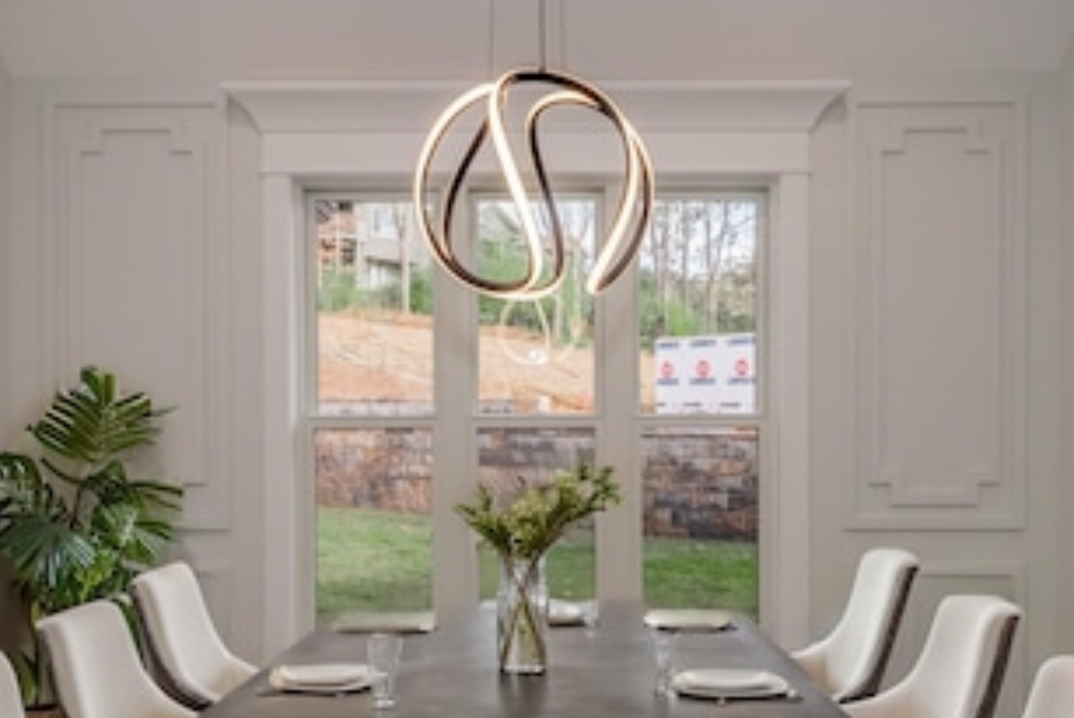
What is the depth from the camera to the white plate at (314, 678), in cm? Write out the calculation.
Edges: (268, 678), (373, 678)
Physical size across the line of sight ≈ 22.0 cm
Size in pixels = 373 - 268 = 105 px
Focal length ≈ 1220 px
Distance from the camera = focal length × physical size / size in pixels = 1220 × 22.0 / 105 = 255.6 cm
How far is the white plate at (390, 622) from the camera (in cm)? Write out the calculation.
Edges: (332, 623), (436, 623)
Physical size across the line of sight ≈ 28.1 cm
Size in pixels = 436 - 332 = 104 px
Distance from the camera = focal length × physical size / size in pixels = 1220 × 28.1 / 104 = 329.6 cm
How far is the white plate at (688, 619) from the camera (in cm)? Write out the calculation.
Edges: (643, 620), (734, 620)
Physical size across the line of sight ≈ 24.4 cm
Size in pixels = 734 - 643 = 91 px
Distance from the camera = focal length × physical size / size in pixels = 1220 × 24.4 / 91 = 327.1 cm
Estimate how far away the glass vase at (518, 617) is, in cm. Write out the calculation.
Edges: (522, 561), (521, 675)
Physical size across the line of sight ≈ 25.1 cm
Size in pixels = √((522 - 521)² + (675 - 561)²) = 114 px
Distance from the camera = focal length × physical size / size in pixels = 1220 × 25.1 / 114 = 268.6 cm
